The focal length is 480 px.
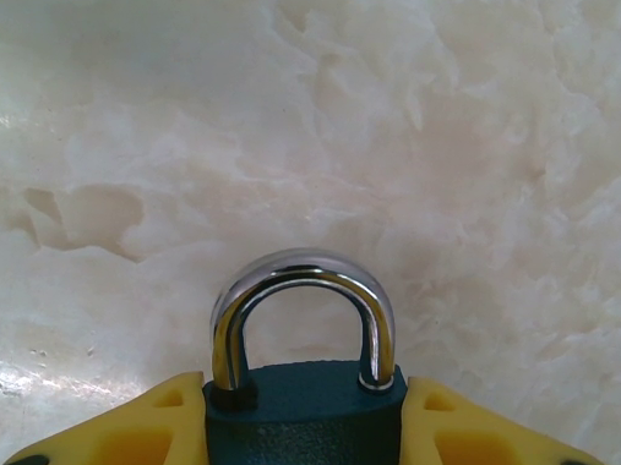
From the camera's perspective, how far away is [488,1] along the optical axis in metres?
0.221

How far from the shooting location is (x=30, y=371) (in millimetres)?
177

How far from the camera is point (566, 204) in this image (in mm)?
273

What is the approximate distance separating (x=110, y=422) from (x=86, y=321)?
12.3 centimetres

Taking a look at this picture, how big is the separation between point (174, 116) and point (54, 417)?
0.126 m

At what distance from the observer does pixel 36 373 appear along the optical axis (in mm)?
178

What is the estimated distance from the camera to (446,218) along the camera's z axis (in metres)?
0.240

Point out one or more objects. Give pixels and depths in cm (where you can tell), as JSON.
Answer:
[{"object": "teal padlock", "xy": [303, 443], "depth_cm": 8.0}, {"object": "chrome shackle", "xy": [301, 290]}]

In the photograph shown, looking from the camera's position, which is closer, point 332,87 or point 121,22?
point 121,22

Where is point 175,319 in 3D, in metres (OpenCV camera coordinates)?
(-0.055, 0.036, 0.196)

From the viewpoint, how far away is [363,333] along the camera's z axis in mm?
83

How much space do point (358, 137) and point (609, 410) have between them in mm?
284

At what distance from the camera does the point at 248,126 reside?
19.0 centimetres

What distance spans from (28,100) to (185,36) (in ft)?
0.190

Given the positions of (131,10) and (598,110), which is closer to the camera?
(131,10)

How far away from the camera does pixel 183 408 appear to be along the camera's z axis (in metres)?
0.078

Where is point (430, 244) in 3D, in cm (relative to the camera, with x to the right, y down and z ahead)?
(5.9, 0.6, 24.0)

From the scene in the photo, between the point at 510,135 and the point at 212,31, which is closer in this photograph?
the point at 212,31
